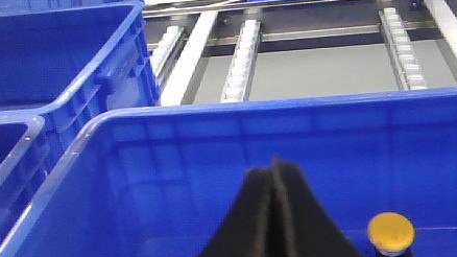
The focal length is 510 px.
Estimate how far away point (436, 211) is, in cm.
50.6
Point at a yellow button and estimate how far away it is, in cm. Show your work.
Position in the image: (389, 229)
Opposite edges: (368, 232), (414, 232)
Apparent size = 414 − 368 = 46 px
Actual size ≈ 3.7 cm
Distance = focal length × actual size ÷ apparent size = 510 × 3.7 ÷ 46 = 41.0 cm
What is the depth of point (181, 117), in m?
0.48
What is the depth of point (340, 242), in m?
0.08
